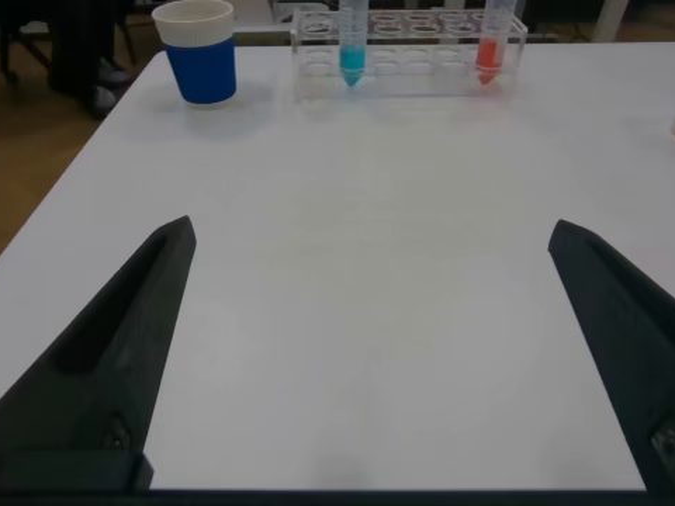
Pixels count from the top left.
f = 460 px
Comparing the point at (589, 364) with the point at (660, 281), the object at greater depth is the point at (660, 281).
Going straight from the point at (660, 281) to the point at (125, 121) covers 48.6 centimeters.
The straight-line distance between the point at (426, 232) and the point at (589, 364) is 13.6 centimeters.
